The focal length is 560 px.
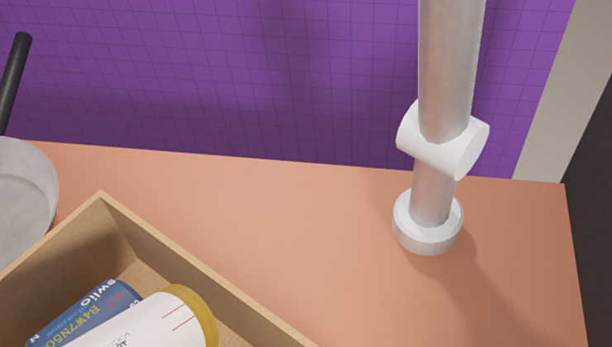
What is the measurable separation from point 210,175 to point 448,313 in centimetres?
32.6

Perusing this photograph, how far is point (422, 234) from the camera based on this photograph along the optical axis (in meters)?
0.583

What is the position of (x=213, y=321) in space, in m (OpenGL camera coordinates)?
(-0.073, -0.118, -0.447)

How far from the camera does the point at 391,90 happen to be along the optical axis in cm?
91.2

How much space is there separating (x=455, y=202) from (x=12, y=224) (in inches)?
20.13

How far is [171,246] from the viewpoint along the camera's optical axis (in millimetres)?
496

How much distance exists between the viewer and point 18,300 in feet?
1.689

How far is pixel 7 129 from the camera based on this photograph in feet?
3.833

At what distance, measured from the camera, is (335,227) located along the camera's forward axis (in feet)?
2.092

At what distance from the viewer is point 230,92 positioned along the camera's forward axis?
97.7cm

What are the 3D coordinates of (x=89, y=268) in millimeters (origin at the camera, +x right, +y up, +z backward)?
(-218, -96, -571)

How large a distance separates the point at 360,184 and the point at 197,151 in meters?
0.534

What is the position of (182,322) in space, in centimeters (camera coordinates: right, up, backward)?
(-9.4, -11.3, -42.8)

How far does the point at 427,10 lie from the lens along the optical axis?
1.202 feet

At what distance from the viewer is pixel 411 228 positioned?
0.589 meters
